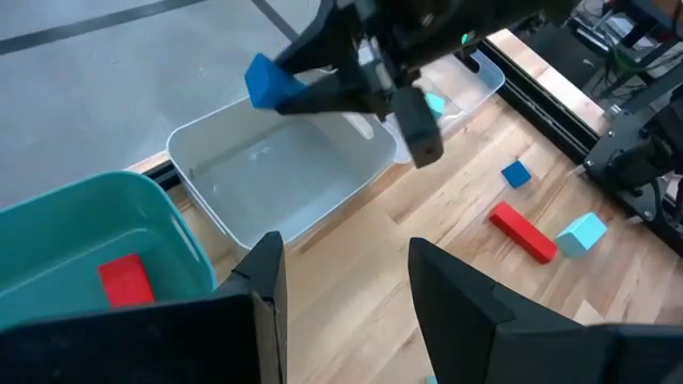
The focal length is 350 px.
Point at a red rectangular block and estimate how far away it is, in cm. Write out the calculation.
Location: (506, 218)
Endpoints: (493, 208), (552, 257)
Apparent size = sqrt((552 - 493)**2 + (257 - 208)**2) = 77 px
Physical size ~ 9.3 cm
Distance from the camera = focal length * physical size / apparent size = 350 * 9.3 / 77 = 42.3 cm
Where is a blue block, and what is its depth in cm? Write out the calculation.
Location: (273, 85)
Endpoints: (246, 71), (285, 100)
Apparent size = sqrt((285 - 246)**2 + (100 - 71)**2) = 49 px
Physical size ~ 3.6 cm
Distance from the camera = focal length * physical size / apparent size = 350 * 3.6 / 49 = 25.7 cm
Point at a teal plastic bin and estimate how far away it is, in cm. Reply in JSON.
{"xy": [108, 218], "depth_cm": 30.0}
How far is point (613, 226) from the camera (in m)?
0.501
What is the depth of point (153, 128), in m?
1.307
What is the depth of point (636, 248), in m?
0.493
